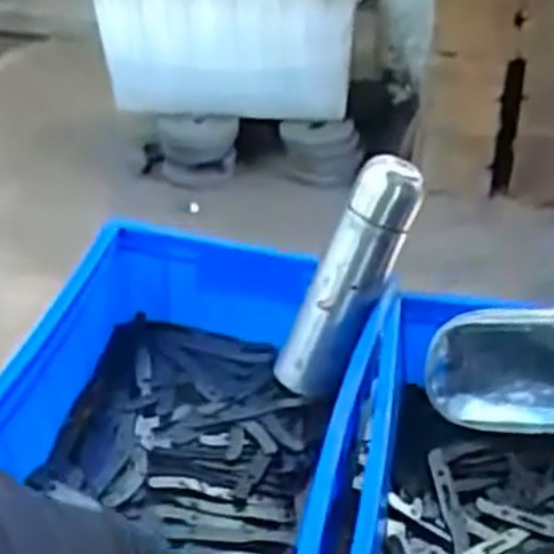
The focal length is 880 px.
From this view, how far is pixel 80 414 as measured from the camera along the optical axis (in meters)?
0.850

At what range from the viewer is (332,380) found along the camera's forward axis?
834mm

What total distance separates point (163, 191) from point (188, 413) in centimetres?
160.2

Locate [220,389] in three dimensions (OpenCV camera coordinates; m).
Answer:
(-0.056, 0.112, 0.873)

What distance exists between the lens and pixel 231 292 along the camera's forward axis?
92.4 centimetres

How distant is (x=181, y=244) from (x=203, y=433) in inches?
7.79

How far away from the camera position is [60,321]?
80.9 centimetres

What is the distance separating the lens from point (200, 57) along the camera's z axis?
2.277 meters

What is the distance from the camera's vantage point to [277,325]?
0.927 m

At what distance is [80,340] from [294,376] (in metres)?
0.206

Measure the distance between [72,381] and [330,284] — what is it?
261 millimetres

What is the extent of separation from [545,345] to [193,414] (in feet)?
1.112

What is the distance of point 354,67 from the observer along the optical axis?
8.167 feet

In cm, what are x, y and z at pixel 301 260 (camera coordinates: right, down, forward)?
(2.5, -1.5, 88.0)

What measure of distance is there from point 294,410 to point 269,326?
0.370 ft

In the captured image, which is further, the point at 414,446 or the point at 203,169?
the point at 203,169

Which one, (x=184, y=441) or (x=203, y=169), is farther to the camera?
(x=203, y=169)

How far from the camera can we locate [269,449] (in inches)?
32.30

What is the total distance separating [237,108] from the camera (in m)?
2.356

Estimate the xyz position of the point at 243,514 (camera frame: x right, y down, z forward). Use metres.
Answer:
(-0.030, 0.209, 0.761)

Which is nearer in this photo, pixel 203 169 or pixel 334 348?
pixel 334 348
